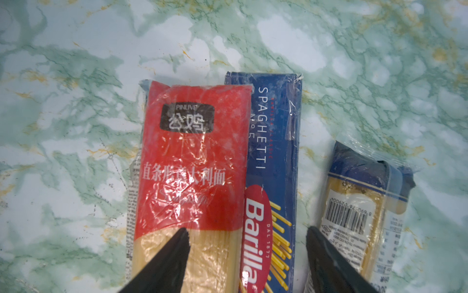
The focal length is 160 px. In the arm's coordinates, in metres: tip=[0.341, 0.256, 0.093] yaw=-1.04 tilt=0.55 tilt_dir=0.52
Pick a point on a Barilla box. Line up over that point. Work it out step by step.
Barilla box: pixel (268, 236)
Spot straight below the gripper: (243, 217)
Offset right in the image ≈ 0.020 m
Offset up in the image ≈ -0.020 m
Image right, in the arm's axes = (cos(yaw), sin(yaw)) = (cos(-1.04), sin(-1.04)) = (0.506, -0.862)
Image up, in the arm's axes = (-sin(yaw), cos(yaw)) = (0.862, 0.506)
Move = offset right × image right + offset up × image up = 0.020 × (0.506, -0.862) + (-0.020) × (0.862, 0.506) = (-0.007, -0.027) m
Target = tip + move = (0.341, 0.256) + (-0.007, -0.027) = (0.334, 0.229) m
Length of the move = √((-0.007)² + (-0.027)²) = 0.028 m
Lined up already (within 0.02 m)? 0.028 ≥ 0.02, so no
